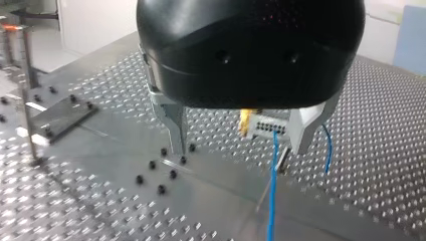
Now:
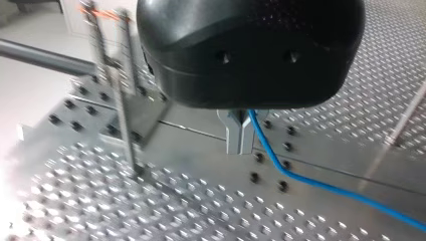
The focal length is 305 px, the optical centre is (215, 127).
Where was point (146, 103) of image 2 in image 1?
[71, 109]
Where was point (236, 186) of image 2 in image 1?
[121, 184]
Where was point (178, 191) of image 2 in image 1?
[66, 181]
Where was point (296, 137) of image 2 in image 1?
[195, 153]
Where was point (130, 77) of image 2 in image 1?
[25, 75]
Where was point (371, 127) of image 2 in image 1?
[265, 154]
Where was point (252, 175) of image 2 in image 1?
[138, 177]
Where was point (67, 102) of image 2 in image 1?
[2, 100]
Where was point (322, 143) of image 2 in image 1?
[215, 161]
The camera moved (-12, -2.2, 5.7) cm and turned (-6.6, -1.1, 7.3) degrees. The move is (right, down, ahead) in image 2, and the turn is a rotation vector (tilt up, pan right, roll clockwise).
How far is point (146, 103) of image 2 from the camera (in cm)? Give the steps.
Match in image 1: (71, 109)
Lens distortion: small
Corrected for the turn = (71, 109) rotated by (6.6, 1.1, -7.3) degrees = (73, 92)
Disparity in x = 73 - 146 = -73 px
Pixels from centre = 73 - 215 = -142 px
Depth = (focal length * move right - pixels from centre * move ahead) / disparity = (305 * (-12) - (-142) * 5.7) / (-73) = (-3660 - (-809.4)) / (-73) = -2850.6 / (-73) = 39.0 cm
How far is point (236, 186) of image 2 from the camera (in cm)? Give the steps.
Match in image 1: (121, 184)
Lens distortion: small
Corrected for the turn = (121, 184) rotated by (6.6, 1.1, -7.3) degrees = (134, 159)
Disparity in x = 134 - 236 = -102 px
Pixels from centre = 134 - 215 = -81 px
Depth = (focal length * move right - pixels from centre * move ahead) / disparity = (305 * (-12) - (-81) * 5.7) / (-102) = (-3660 - (-461.7)) / (-102) = -3198.3 / (-102) = 31.4 cm
